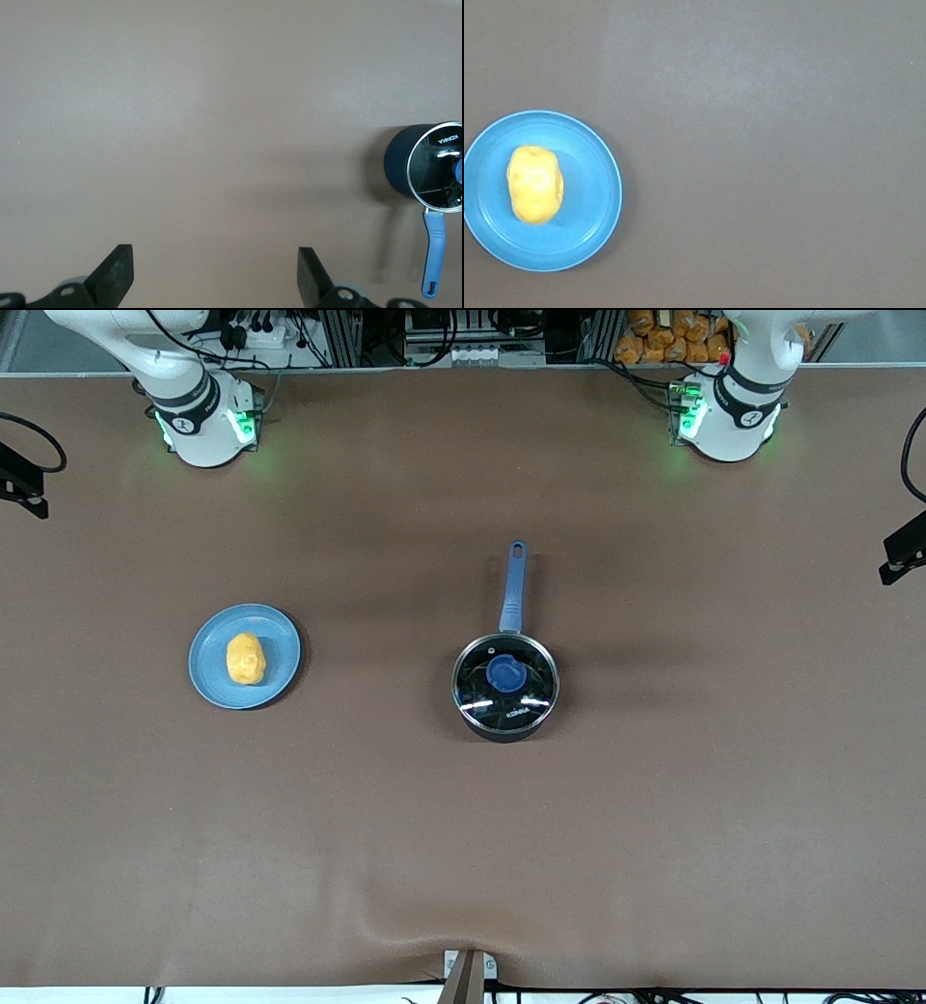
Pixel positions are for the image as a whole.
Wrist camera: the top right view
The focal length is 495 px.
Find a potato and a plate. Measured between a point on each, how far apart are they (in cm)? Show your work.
Potato: at (534, 186), depth: about 55.6 cm
Plate: at (591, 213), depth: about 61.2 cm
Offset in the image plane: about 6.7 cm
Depth offset = 61.2 - 55.6 = 5.6 cm
Total distance = sqrt(offset in the image plane^2 + depth offset^2) = sqrt(6.7^2 + 5.6^2) = 8.7 cm
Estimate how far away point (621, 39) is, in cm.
57.6
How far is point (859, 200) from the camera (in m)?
0.620
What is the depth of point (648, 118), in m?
0.596
